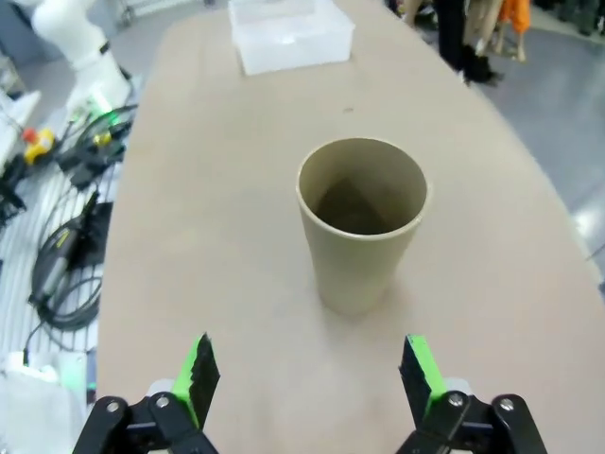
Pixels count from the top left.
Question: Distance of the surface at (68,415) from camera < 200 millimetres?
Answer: no

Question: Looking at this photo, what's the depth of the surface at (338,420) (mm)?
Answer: 275

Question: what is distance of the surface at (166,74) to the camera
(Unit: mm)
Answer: 604

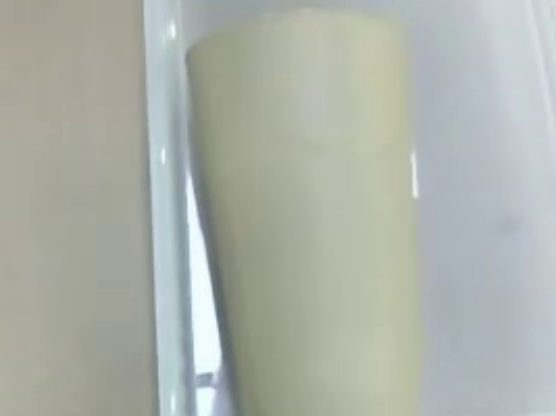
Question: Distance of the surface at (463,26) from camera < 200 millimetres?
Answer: no

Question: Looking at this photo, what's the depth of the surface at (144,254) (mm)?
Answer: 326

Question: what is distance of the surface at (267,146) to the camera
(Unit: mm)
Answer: 249

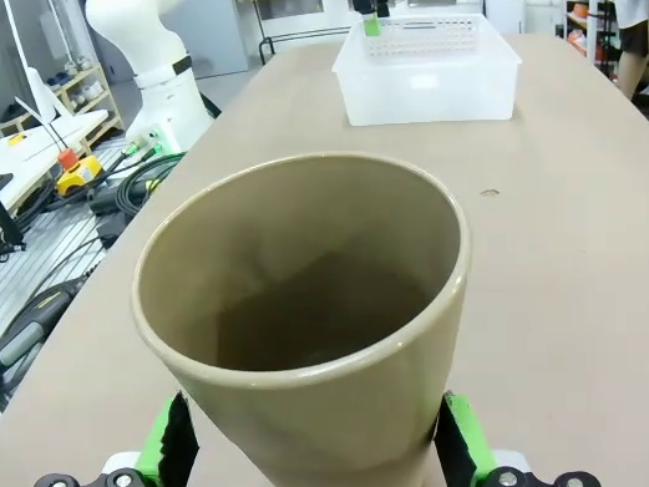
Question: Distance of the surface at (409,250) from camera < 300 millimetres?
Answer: yes

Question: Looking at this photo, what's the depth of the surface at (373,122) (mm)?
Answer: 522

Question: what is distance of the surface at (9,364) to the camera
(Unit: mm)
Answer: 461

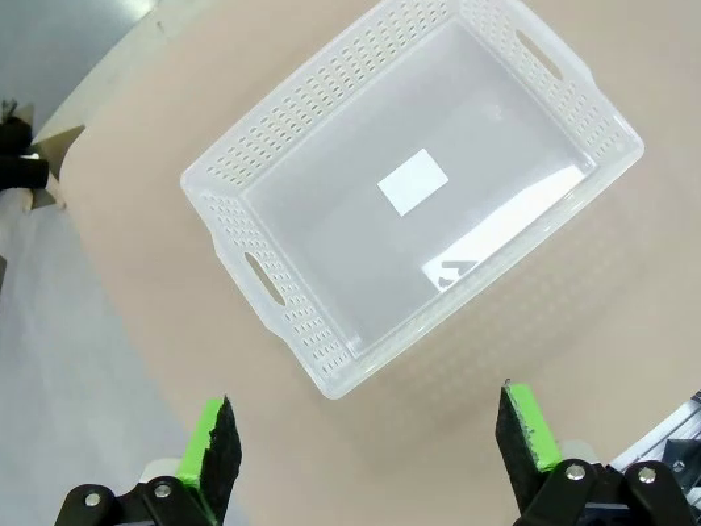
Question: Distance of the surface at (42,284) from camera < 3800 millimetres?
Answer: yes

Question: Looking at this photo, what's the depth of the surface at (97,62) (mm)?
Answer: 1508

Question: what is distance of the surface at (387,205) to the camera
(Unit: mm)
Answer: 397

